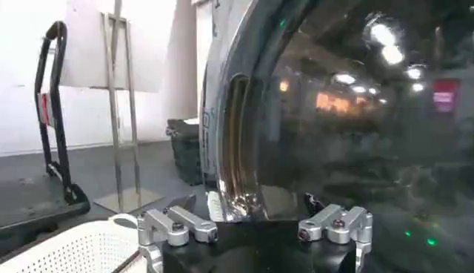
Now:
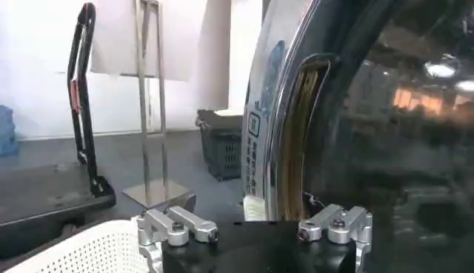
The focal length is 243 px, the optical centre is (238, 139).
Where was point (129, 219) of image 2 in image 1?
[106, 219]
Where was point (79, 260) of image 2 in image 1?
[58, 261]
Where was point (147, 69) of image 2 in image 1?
[117, 81]
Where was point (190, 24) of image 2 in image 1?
[158, 39]
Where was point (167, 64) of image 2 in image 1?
[136, 76]
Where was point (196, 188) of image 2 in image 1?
[169, 194]
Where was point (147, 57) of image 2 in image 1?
[116, 70]
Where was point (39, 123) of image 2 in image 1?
out of view
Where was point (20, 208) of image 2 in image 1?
out of view
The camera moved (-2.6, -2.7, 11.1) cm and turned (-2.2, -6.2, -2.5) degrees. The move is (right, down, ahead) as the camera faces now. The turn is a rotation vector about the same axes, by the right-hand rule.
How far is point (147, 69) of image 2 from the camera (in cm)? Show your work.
In image 1: (117, 81)
Lens distortion: small
With the camera's turn undone = (117, 81) rotated by (2.2, 6.2, 2.5) degrees = (150, 69)
Disparity in x = 150 - 147 = 3 px, too small to triangulate
Depth by eye ≈ 132.1 cm
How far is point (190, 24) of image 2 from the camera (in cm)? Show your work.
In image 1: (158, 39)
Lens distortion: small
With the camera's turn undone = (158, 39) rotated by (2.2, 6.2, 2.5) degrees = (190, 28)
Disparity in y = 28 - 24 = 4 px, too small to triangulate
Depth by eye ≈ 134.9 cm
